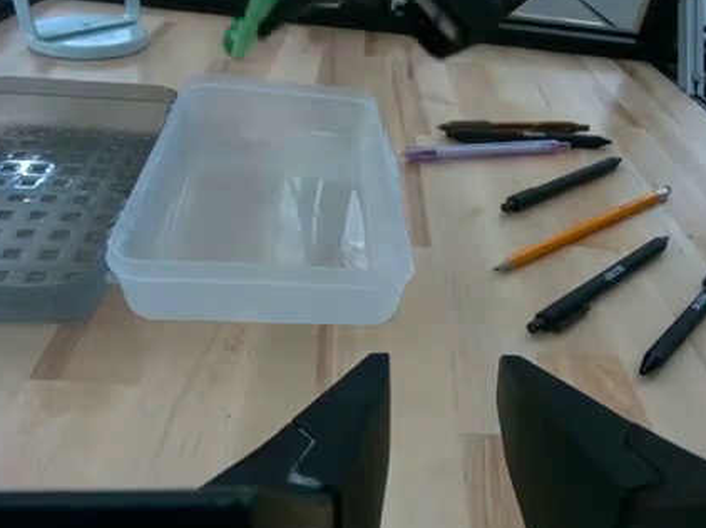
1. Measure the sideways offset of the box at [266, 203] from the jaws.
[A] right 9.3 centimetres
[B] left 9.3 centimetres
[B] left 9.3 centimetres
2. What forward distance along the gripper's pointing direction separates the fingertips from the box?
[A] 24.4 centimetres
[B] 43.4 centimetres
[A] 24.4 centimetres
